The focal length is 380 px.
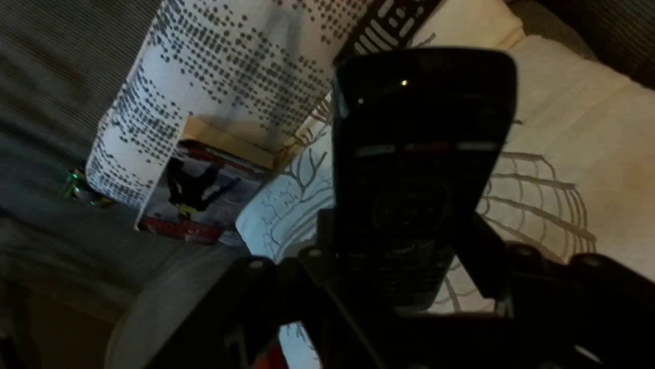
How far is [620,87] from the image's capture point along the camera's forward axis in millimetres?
281

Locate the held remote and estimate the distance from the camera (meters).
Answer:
(409,195), 0.123 meters

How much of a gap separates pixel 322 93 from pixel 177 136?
0.543ft

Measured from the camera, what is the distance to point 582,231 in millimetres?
258

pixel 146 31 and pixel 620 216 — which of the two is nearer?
pixel 620 216

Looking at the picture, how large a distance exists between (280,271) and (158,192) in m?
0.38

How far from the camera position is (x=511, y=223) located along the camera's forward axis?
27.3 centimetres

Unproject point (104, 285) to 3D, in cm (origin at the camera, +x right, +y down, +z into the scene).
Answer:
(-48.0, 20.6, 79.6)

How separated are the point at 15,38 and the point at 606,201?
695mm

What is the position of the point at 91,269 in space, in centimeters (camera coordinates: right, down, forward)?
(-49.0, 16.7, 77.1)

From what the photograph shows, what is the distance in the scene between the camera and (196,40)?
14.94 inches

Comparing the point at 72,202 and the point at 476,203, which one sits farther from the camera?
the point at 72,202

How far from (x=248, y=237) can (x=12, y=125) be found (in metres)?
0.43

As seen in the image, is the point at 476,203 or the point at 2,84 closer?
the point at 476,203

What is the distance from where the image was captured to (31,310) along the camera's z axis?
2.559 ft

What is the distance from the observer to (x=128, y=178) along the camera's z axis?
48.0cm

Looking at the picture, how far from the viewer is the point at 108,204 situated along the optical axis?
0.65 meters

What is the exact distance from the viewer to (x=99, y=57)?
0.54 m
